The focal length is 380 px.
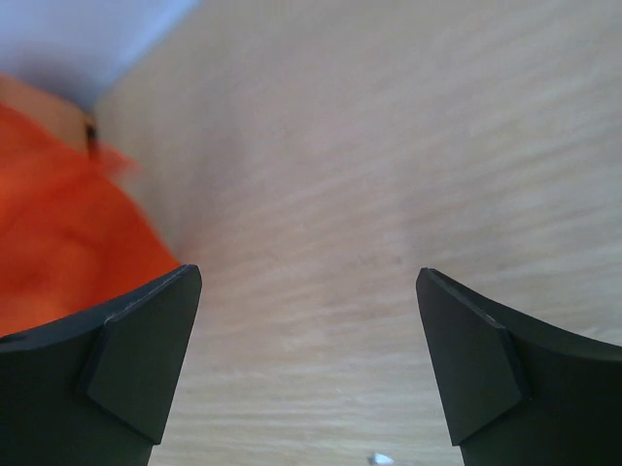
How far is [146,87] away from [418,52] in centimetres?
50.8

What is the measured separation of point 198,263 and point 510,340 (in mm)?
451

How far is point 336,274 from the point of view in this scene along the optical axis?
36.2cm

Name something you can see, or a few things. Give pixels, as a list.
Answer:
- orange t-shirt (58, 224)

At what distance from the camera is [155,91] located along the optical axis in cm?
64.0

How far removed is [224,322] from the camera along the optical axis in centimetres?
44.2

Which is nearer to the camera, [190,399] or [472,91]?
[472,91]

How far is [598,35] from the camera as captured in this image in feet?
0.87

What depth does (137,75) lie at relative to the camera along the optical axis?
695 mm

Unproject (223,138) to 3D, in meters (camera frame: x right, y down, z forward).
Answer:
(-0.119, -0.125, 0.505)

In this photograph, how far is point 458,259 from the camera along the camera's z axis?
0.30m

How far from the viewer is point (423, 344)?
0.30 m

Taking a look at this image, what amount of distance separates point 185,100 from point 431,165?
417mm

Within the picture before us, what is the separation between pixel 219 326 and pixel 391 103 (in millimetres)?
309

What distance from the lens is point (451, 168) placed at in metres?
0.31

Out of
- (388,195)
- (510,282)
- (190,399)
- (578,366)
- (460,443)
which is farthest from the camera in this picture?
(190,399)

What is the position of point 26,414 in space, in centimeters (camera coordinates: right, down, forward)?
(-4.8, 3.0, 6.3)

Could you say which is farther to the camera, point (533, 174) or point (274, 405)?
point (274, 405)
